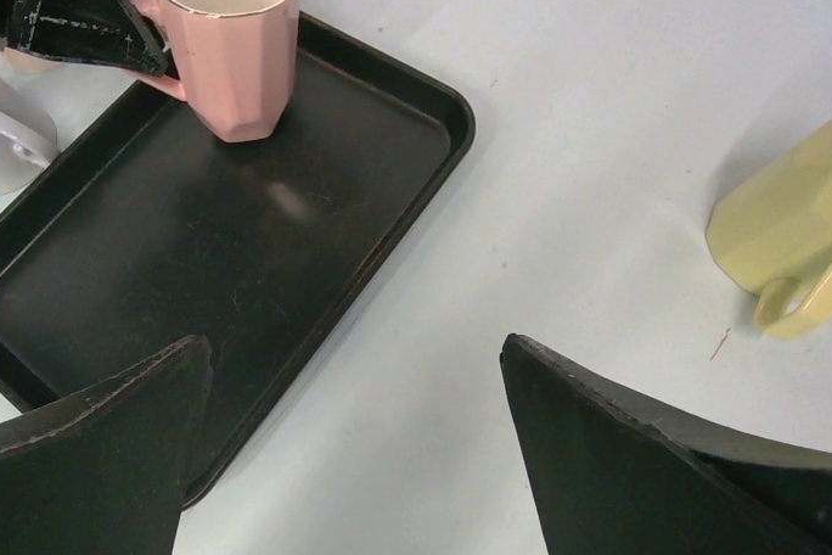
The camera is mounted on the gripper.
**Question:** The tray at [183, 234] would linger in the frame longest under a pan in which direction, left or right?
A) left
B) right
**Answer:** A) left

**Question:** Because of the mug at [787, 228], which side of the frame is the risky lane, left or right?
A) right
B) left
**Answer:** A) right

